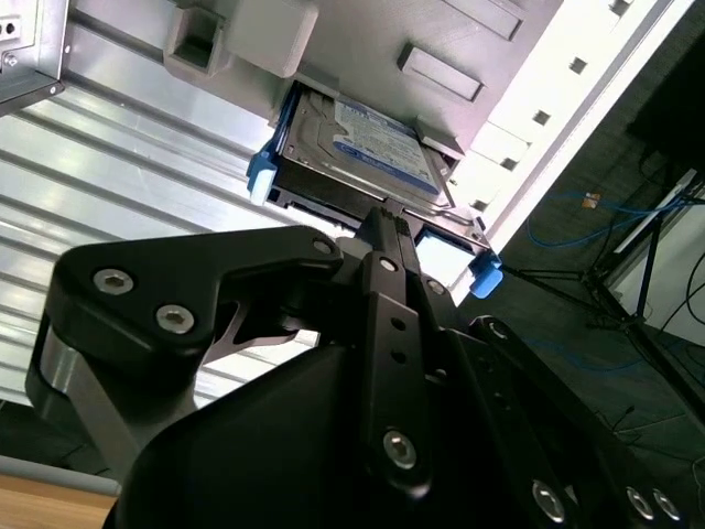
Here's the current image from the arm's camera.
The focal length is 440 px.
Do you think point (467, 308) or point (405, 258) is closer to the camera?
Point (405, 258).
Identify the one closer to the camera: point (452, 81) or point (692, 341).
Point (452, 81).
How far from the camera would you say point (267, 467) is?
0.061 metres.
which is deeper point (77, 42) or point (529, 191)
Point (529, 191).
